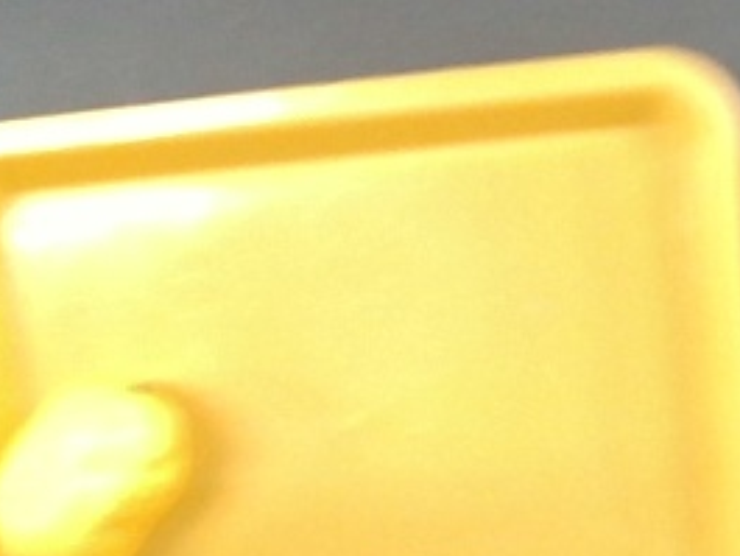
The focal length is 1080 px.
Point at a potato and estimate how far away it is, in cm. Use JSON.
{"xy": [87, 484], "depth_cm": 41.6}
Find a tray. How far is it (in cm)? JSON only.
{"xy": [478, 342], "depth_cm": 44.6}
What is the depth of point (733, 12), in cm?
43.0
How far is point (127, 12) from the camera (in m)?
0.44
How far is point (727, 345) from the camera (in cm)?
42.0
